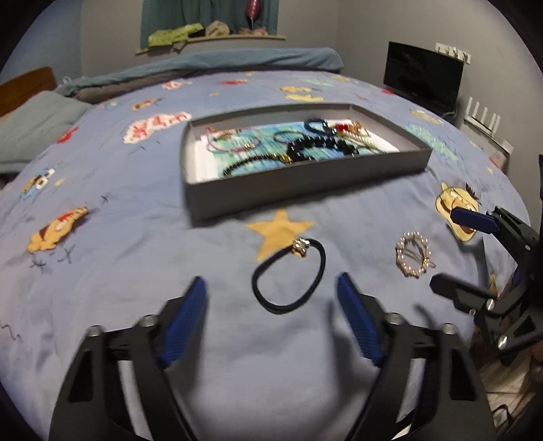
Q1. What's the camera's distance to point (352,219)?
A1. About 6.7 inches from the camera.

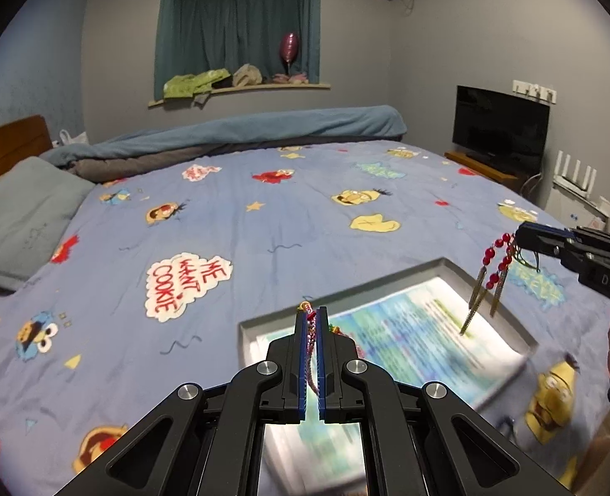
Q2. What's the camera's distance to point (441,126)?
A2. About 66.7 inches from the camera.

